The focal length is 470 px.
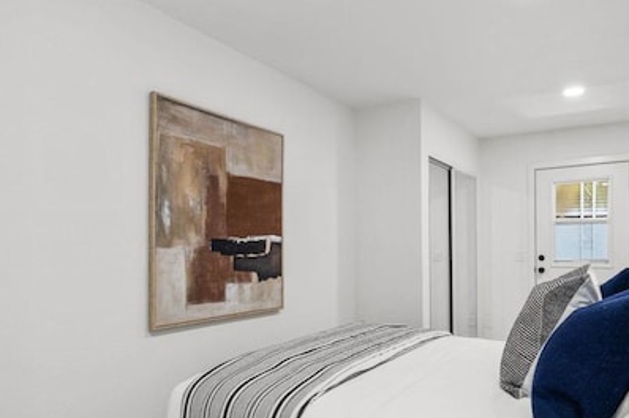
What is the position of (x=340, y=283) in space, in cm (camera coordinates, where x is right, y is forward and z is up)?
(23, 400, -64)

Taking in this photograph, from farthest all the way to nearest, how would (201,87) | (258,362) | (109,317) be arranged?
(201,87), (109,317), (258,362)

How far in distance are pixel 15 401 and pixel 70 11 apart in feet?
5.70

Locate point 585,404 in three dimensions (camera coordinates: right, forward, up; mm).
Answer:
(746, 1188, -538)

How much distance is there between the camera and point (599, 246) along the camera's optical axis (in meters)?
4.56

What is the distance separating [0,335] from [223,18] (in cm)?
193

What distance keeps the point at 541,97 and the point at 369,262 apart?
200cm

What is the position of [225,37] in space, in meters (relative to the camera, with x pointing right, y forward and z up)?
(-0.52, 3.07, 1.02)

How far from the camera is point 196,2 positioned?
2690 mm

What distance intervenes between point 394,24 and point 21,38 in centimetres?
181

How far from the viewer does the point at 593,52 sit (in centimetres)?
302

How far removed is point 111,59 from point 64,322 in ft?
4.24

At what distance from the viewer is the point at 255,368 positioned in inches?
74.1

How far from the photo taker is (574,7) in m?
2.50

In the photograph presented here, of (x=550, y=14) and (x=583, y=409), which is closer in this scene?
(x=583, y=409)

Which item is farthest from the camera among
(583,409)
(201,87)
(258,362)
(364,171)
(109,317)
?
(364,171)

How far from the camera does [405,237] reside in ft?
12.9

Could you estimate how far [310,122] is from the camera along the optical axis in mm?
3862

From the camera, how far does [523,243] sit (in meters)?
4.97

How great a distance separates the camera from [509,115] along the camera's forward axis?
4423 millimetres

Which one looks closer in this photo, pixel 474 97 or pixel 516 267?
pixel 474 97

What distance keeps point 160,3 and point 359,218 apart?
2.26 meters

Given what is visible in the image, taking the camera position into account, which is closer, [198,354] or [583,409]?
[583,409]
